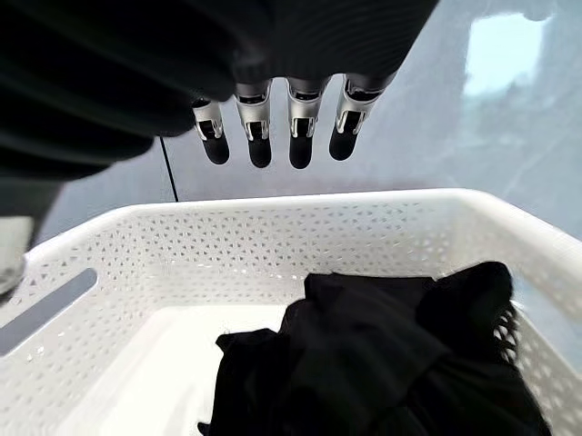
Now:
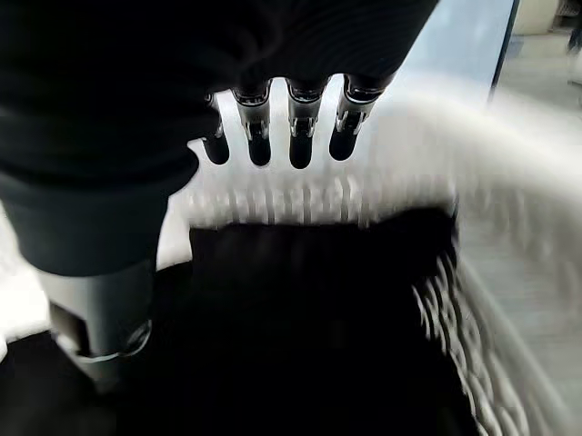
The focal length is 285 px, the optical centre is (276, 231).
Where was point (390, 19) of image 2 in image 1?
on the gripper
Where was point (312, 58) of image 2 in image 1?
on the gripper
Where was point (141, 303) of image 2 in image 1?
on the gripper
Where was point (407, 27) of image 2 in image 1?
on the gripper
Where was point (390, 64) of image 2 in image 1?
on the gripper
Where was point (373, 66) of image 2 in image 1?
on the gripper
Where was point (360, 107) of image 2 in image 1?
on the gripper
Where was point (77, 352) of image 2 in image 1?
on the gripper
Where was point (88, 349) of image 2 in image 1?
on the gripper
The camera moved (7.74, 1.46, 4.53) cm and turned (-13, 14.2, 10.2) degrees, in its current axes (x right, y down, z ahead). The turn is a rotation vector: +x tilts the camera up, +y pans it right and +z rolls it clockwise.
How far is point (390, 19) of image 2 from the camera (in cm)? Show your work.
In image 1: it moves with the camera, so can't triangulate
Estimated depth ≈ 7.0 cm
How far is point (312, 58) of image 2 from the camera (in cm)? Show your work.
In image 1: it moves with the camera, so can't triangulate
Estimated depth ≈ 7.5 cm
